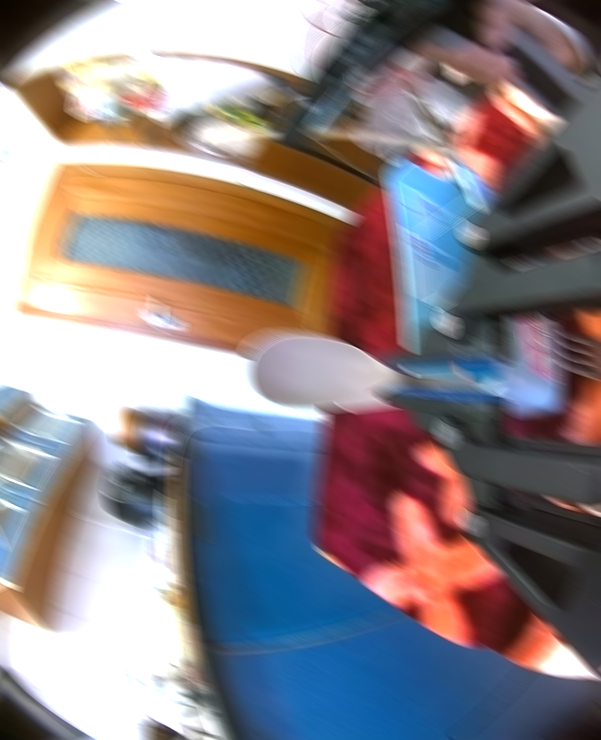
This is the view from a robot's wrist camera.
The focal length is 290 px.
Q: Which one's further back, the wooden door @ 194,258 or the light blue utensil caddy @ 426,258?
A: The wooden door.
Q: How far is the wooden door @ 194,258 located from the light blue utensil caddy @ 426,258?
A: 128 cm.
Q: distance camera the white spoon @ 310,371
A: 10 cm.
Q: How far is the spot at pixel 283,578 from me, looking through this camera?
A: 52 cm.
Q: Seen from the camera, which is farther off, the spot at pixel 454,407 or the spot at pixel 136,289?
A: The spot at pixel 136,289.
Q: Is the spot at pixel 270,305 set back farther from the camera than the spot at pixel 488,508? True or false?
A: True.
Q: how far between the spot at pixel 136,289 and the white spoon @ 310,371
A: 133 cm.
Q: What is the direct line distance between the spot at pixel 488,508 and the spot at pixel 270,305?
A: 138 cm.
